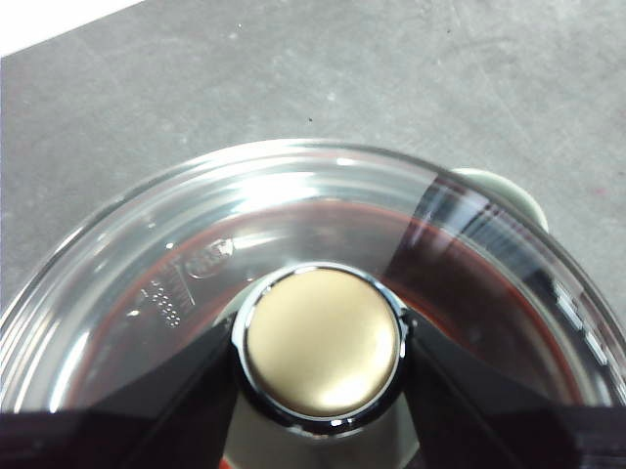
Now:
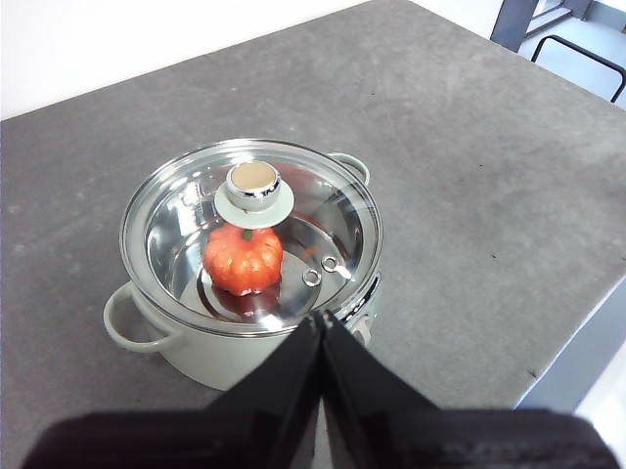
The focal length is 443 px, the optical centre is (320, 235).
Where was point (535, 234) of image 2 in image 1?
out of view
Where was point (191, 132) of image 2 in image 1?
[170, 115]
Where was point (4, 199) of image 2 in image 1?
out of view
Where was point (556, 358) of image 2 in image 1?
out of view
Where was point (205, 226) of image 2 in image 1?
hidden
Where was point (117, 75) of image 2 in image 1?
[51, 26]
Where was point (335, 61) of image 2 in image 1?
out of view
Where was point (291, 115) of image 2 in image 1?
[328, 75]
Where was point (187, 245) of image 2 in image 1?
hidden
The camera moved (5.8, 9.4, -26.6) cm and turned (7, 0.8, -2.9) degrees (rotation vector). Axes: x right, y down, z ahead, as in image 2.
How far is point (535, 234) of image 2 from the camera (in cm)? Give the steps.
Same point in image 1: out of view, so can't triangulate
Depth: about 62.4 cm
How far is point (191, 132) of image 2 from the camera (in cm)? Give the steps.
Same point in image 1: (170, 115)
Lens distortion: small
Corrected for the turn = (170, 115) rotated by (-7, -0.8, 2.9) degrees = (172, 164)
Disparity in y = 164 - 132 = 32 px
Pixels from centre = 164 - 235 = -71 px
Depth = (focal length * move down - pixels from centre * move ahead) / disparity = (443 * 9.4 - (-71) * (-26.6)) / 32 = (4164.2 - 1888.6) / 32 = 2275.6 / 32 = 71.1 cm
